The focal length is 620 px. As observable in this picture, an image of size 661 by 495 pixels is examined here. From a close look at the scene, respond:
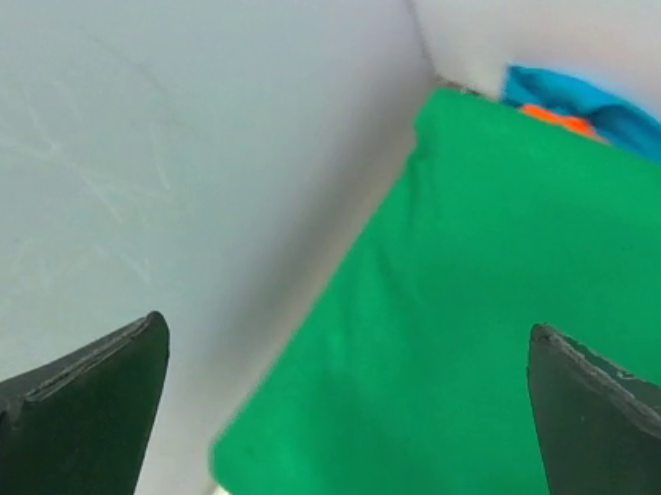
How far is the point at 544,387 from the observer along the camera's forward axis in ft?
0.435

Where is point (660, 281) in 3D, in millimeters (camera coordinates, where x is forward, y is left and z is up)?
(228, -126, -13)

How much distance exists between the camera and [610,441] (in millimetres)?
95

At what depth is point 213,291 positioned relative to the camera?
0.909 feet

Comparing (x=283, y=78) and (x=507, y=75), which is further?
(x=507, y=75)

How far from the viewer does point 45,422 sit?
0.316 feet

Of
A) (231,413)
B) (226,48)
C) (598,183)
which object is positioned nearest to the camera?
(226,48)

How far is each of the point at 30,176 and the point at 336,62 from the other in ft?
0.449

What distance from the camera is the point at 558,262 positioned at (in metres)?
0.244

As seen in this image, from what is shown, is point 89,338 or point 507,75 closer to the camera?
point 89,338

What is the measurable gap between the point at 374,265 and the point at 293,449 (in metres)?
0.087

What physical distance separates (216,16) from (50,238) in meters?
0.091

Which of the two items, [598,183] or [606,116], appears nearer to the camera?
[598,183]

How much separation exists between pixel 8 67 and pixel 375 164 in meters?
0.197

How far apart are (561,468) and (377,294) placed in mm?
159

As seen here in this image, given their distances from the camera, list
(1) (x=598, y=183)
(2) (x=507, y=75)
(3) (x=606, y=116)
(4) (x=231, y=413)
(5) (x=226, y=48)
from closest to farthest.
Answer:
(5) (x=226, y=48), (1) (x=598, y=183), (3) (x=606, y=116), (2) (x=507, y=75), (4) (x=231, y=413)

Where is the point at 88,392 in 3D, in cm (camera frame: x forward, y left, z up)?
(11.0, 4.2, -2.5)

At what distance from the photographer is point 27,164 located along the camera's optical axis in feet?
0.612

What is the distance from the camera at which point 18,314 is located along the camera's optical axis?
0.207m

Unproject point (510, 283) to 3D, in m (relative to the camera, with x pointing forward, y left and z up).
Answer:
(0.250, -0.074, -0.015)

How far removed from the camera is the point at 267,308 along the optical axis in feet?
1.032

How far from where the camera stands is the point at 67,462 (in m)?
0.103

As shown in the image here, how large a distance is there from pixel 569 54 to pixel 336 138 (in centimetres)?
11.0
